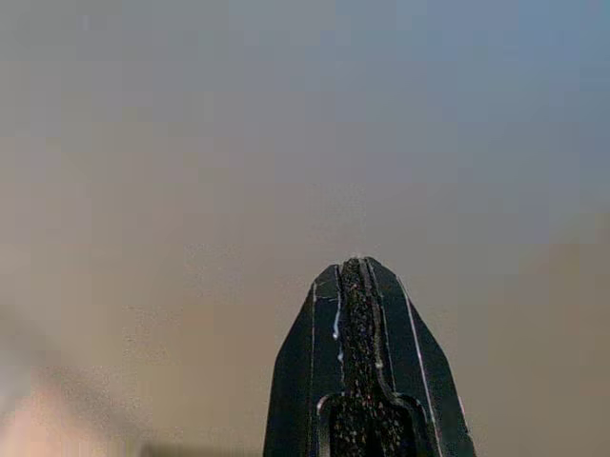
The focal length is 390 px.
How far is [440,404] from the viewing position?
0.211 ft

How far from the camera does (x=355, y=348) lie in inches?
2.86

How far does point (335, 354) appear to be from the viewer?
0.07 m

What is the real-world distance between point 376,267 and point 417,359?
25 millimetres

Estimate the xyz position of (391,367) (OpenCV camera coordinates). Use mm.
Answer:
(15, 24, 68)

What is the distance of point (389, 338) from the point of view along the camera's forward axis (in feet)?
0.24

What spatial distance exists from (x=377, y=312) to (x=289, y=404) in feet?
0.08

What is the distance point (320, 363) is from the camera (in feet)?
0.23

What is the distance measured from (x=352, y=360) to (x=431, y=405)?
0.59 inches

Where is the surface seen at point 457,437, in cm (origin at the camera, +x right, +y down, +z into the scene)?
(2.4, 3.2, 6.1)

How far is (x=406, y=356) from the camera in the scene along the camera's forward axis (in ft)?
0.23

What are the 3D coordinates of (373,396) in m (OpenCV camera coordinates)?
(0.012, 0.028, 0.066)

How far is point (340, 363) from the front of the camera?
2.77 inches

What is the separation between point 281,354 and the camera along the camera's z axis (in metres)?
0.07

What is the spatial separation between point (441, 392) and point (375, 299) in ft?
0.07

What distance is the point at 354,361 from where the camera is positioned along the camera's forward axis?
0.232ft
